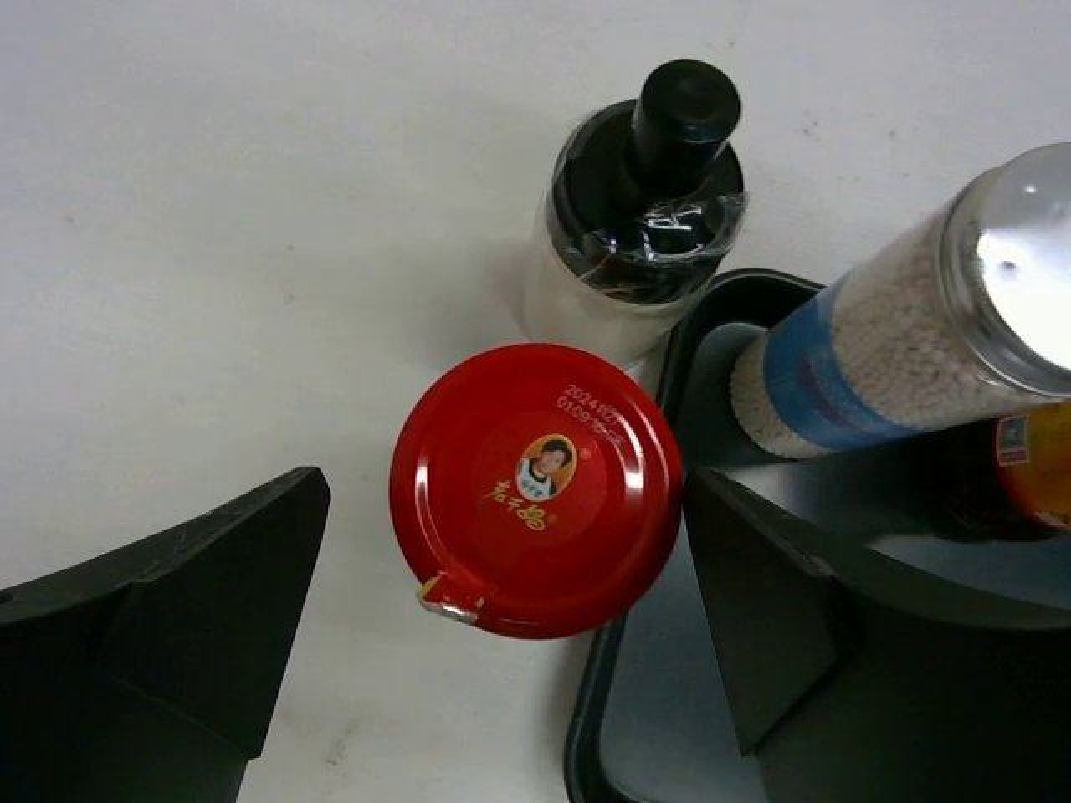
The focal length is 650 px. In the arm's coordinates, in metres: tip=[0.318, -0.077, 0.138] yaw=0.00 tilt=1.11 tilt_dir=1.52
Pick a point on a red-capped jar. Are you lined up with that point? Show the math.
Red-capped jar: pixel (536, 489)
Going straight down, the gripper lands at: (502, 483)
Offset right in the picture ≈ 0.007 m
Offset up in the picture ≈ -0.002 m
Picture right, in the arm's axes = (cos(yaw), sin(yaw)) = (cos(0.00), sin(0.00)) = (1.000, 0.000)
Picture up, in the arm's axes = (-sin(yaw), cos(yaw)) = (0.000, 1.000)
Move = offset right × picture right + offset up × picture up = 0.007 × (1.000, 0.000) + (-0.002) × (0.000, 1.000) = (0.007, -0.002) m
Goal = tip + move = (0.318, -0.077) + (0.007, -0.002) = (0.325, -0.079) m
Length of the move = √(0.007² + (-0.002)²) = 0.007 m
Lined up (within 0.02 m)? 0.007 < 0.02, so yes
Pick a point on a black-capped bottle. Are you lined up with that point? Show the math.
Black-capped bottle: pixel (645, 201)
Going straight down, the gripper lands at: (502, 483)
Offset right in the picture ≈ 0.039 m
Offset up in the picture ≈ 0.078 m
Picture right, in the arm's axes = (cos(yaw), sin(yaw)) = (cos(0.00), sin(0.00)) = (1.000, 0.000)
Picture up, in the arm's axes = (-sin(yaw), cos(yaw)) = (0.000, 1.000)
Move = offset right × picture right + offset up × picture up = 0.039 × (1.000, 0.000) + 0.078 × (0.000, 1.000) = (0.039, 0.078) m
Goal = tip + move = (0.318, -0.077) + (0.039, 0.078) = (0.357, 0.001) m
Length of the move = √(0.039² + 0.078²) = 0.087 m
Lined up (within 0.02 m)? 0.087 ≥ 0.02, so no
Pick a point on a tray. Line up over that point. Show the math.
Tray: pixel (645, 720)
Going straight down, the gripper lands at: (502, 483)
Offset right in the picture ≈ 0.067 m
Offset up in the picture ≈ -0.080 m
Picture right, in the arm's axes = (cos(yaw), sin(yaw)) = (cos(0.00), sin(0.00)) = (1.000, 0.000)
Picture up, in the arm's axes = (-sin(yaw), cos(yaw)) = (0.000, 1.000)
Move = offset right × picture right + offset up × picture up = 0.067 × (1.000, 0.000) + (-0.080) × (0.000, 1.000) = (0.067, -0.080) m
Goal = tip + move = (0.318, -0.077) + (0.067, -0.080) = (0.385, -0.157) m
Length of the move = √(0.067² + (-0.080)²) = 0.104 m
Lined up to begin with (within 0.02 m)? 0.104 ≥ 0.02, so no
